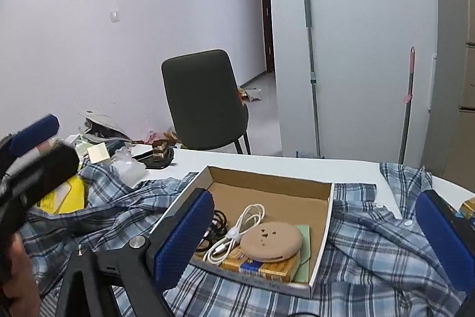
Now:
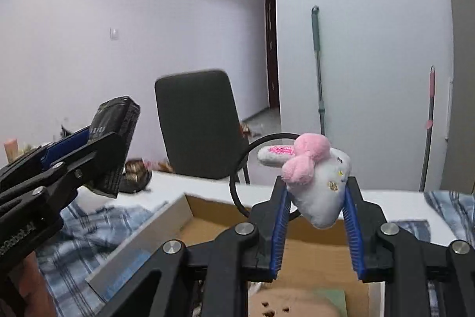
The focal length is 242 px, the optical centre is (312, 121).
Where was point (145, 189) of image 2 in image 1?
[171, 163]
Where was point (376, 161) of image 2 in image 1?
[363, 127]
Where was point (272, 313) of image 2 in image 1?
[267, 234]
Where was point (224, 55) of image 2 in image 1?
[221, 25]
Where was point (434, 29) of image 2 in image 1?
[420, 8]
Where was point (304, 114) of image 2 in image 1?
[298, 82]
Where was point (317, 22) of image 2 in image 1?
[309, 1]
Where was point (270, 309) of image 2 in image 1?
[265, 233]
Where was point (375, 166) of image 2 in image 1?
[363, 132]
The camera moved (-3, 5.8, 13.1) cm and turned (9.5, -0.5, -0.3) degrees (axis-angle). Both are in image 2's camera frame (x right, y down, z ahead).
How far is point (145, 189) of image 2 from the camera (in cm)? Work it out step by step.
In image 1: (171, 163)
Lens distortion: too large to triangulate
Depth ≈ 35.9 cm
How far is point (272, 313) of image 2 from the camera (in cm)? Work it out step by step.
In image 1: (267, 234)
Lens distortion: too large to triangulate
Depth ≈ 13.3 cm
